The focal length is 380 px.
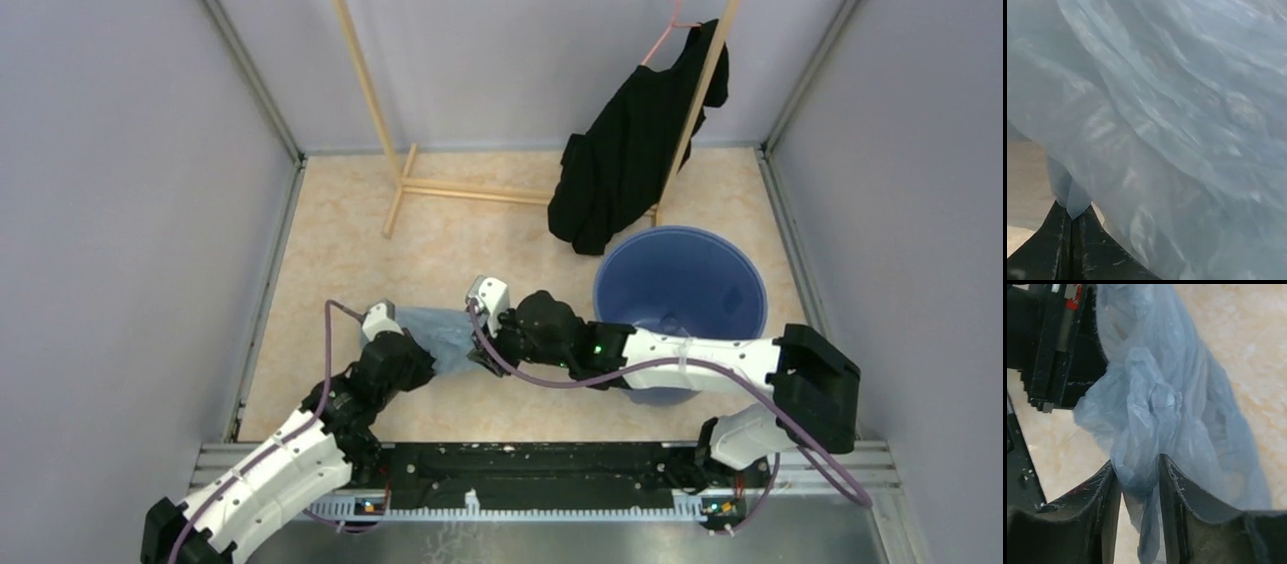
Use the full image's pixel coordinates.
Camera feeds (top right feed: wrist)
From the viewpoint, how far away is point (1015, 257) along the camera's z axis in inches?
3.38

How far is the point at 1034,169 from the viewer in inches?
6.85

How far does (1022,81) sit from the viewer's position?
0.15 meters

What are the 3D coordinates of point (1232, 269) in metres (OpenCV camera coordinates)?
(0.041, 0.064, 0.194)

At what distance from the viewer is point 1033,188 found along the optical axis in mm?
175

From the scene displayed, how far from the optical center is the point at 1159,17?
0.656 feet

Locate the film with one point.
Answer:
(1205, 96)

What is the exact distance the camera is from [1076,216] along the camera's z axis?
4.80 inches

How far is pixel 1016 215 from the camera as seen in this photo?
0.18 meters

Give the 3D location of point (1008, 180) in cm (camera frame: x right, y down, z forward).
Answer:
(-6.4, 1.9, 16.9)

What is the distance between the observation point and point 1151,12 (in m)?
0.20
